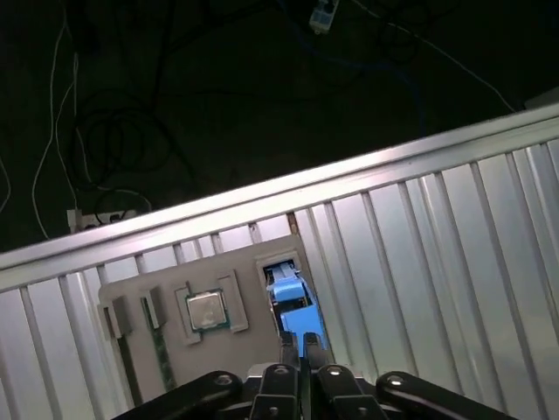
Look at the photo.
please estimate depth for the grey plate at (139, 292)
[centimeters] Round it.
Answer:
about 33 centimeters
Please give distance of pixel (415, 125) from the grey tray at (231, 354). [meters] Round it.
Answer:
about 1.10 meters
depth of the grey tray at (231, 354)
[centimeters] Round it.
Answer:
about 34 centimeters
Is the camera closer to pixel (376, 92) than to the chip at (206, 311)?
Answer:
nope
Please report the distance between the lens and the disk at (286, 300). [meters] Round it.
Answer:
about 0.19 meters
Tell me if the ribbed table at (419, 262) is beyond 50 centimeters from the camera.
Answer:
nope
